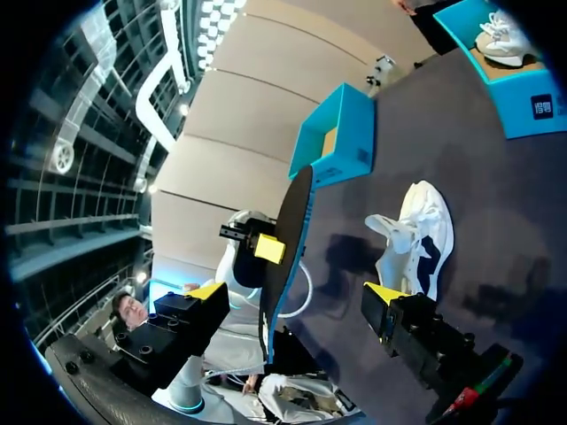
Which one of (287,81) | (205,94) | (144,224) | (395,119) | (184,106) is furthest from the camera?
(144,224)

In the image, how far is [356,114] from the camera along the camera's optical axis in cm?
50.0

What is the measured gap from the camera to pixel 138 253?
5019 mm

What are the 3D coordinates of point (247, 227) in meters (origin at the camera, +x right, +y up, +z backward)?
(-0.069, -0.015, -0.263)

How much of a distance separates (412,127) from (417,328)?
500mm

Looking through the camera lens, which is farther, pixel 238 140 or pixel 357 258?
pixel 238 140

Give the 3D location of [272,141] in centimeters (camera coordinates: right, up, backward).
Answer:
(-26.0, 85.4, -194.4)

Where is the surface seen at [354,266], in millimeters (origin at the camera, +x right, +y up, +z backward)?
(165, -137, -492)

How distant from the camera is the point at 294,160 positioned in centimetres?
81.4

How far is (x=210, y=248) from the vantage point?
176.8cm

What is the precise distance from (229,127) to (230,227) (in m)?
1.91

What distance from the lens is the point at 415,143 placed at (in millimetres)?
366

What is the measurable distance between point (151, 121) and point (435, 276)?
18.833 feet

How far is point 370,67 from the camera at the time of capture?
1698 millimetres

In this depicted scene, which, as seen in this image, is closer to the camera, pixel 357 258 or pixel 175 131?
pixel 357 258

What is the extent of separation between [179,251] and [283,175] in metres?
1.42

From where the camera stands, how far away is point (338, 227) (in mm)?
610

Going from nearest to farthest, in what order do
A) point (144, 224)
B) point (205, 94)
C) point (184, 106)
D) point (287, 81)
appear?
1. point (205, 94)
2. point (287, 81)
3. point (184, 106)
4. point (144, 224)

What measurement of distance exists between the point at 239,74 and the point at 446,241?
2.22 meters

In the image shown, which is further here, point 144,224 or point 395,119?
point 144,224

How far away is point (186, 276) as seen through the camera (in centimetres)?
176.5

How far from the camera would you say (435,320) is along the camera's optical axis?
0.176ft

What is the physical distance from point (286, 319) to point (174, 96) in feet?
22.77
